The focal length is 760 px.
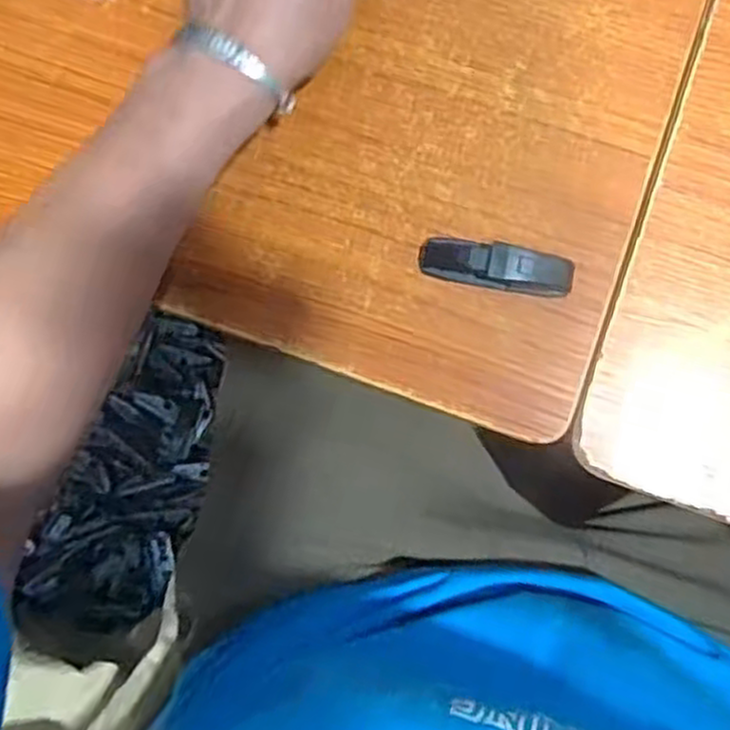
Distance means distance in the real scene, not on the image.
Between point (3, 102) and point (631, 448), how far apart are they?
0.388 meters

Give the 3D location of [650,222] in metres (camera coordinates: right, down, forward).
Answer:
(0.148, -0.073, 0.369)

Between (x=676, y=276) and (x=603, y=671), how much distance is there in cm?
18.5

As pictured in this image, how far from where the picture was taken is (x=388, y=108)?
39.6 centimetres

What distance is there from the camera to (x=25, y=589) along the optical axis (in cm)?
97.3

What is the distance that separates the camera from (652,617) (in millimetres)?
421

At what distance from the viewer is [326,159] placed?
400 mm

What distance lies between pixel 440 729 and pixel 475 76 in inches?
11.81

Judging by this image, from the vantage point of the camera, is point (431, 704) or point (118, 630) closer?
point (431, 704)

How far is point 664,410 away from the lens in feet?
1.202

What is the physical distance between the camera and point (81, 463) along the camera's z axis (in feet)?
3.146

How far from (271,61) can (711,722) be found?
335 mm

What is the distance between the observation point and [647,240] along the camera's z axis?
0.369 metres

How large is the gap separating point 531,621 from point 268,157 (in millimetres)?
269

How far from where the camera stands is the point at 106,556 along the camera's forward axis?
96.9 cm

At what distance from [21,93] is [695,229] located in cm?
37.5

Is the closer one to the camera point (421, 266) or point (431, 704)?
point (431, 704)

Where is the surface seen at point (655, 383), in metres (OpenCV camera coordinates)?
(0.145, 0.009, 0.366)

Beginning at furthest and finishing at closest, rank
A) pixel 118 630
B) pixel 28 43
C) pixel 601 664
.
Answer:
pixel 118 630
pixel 28 43
pixel 601 664

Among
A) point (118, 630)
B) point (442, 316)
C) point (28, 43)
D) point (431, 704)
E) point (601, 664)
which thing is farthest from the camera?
point (118, 630)

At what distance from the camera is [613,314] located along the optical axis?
0.369m

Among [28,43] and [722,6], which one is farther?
[28,43]

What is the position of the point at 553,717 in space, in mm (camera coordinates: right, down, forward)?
(71, 126, 292)
